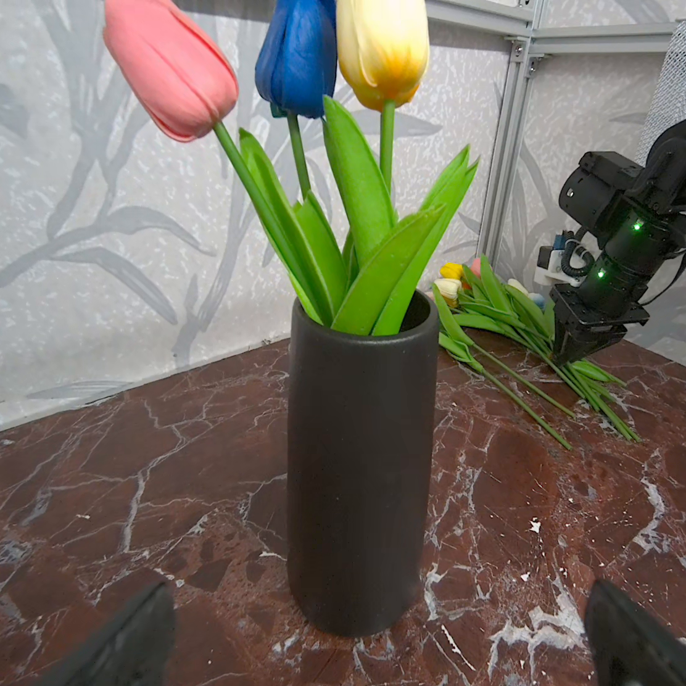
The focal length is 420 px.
### To keep a tool well away from the pink tulip at 173,65, on which side of the black vase should it wait, left or right in the image?
Right.

### Which side of the blue tulip at 297,60, right or left, should a spoon go if it must sit between the blue tulip at 297,60 and the pink tulip at 173,65 in the picture?
Left.

